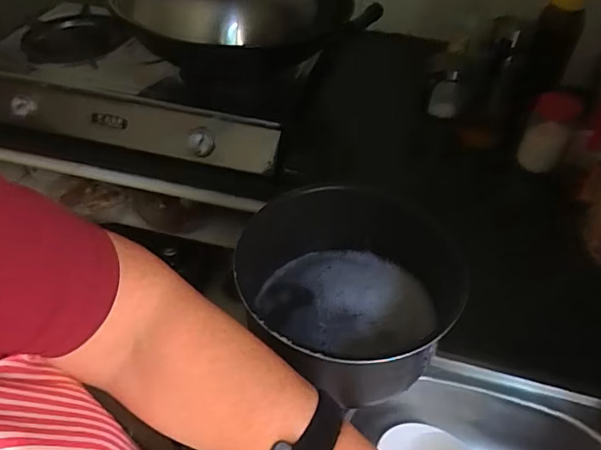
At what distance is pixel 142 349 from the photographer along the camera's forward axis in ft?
0.949

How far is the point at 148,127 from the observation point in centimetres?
96.5

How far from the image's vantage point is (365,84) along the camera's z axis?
92.5cm

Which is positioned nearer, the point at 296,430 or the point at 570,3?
the point at 296,430

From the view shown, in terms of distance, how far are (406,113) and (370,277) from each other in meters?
0.423

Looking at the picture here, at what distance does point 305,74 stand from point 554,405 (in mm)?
670

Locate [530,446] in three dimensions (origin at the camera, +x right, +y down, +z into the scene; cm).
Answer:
(27.6, 26.7, 60.1)

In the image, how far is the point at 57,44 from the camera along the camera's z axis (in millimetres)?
1116

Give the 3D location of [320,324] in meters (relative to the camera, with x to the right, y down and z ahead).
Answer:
(0.023, 0.115, 0.579)

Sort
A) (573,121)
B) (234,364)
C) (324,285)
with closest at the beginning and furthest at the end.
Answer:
(234,364) → (324,285) → (573,121)

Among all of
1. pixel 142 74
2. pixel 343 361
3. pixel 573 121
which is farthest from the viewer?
pixel 142 74

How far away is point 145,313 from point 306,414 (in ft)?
0.379

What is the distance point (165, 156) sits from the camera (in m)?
0.974

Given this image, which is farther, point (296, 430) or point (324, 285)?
point (324, 285)

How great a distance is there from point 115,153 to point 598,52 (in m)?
0.950

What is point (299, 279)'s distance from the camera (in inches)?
25.00

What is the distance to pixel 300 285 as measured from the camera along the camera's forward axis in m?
0.631

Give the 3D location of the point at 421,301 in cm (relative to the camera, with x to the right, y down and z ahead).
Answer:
(14.4, 9.0, 59.1)

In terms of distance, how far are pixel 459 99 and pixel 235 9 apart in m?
0.405

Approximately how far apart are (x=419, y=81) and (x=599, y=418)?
1.888 feet

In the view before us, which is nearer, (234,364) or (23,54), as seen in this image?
(234,364)

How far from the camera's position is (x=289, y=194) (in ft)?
1.911

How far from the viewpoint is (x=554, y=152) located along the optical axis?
0.801 meters
